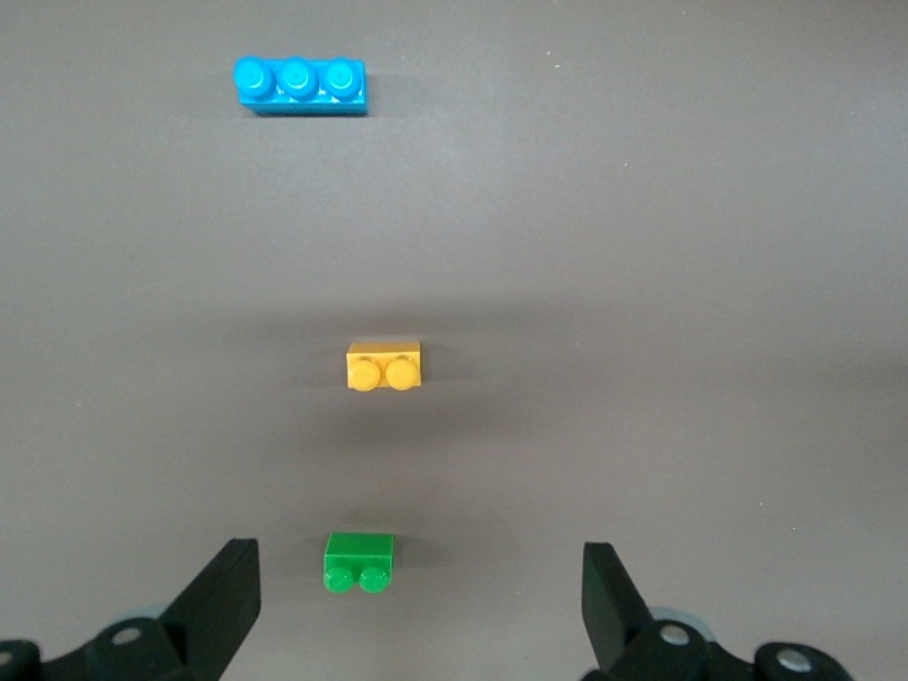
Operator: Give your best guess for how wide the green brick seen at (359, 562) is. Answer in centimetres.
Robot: 6.4 cm
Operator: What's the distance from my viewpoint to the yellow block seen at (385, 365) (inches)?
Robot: 18.4 in
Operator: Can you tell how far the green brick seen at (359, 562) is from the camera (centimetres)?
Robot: 51.0 cm
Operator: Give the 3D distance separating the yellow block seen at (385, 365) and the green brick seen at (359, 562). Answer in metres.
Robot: 0.192 m
